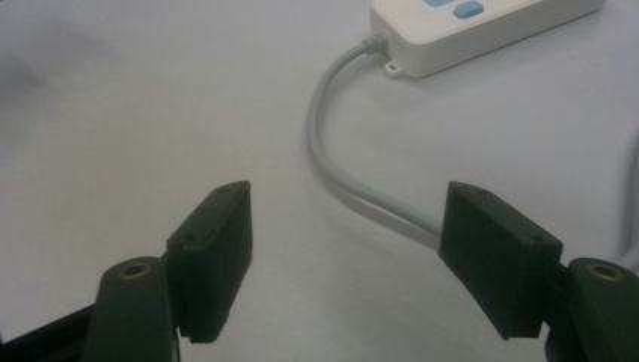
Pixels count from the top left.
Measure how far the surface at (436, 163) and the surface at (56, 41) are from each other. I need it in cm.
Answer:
Around 39.4 cm, point to point.
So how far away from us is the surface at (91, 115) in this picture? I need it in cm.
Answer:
The camera is 26.0 cm from the surface at (91, 115).
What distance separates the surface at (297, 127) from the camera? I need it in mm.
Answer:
I'd say 220 mm.
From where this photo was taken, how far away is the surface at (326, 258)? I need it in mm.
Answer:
About 166 mm.
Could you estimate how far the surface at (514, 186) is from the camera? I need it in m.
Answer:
Roughly 0.173 m.
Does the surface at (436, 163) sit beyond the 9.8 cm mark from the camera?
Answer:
yes
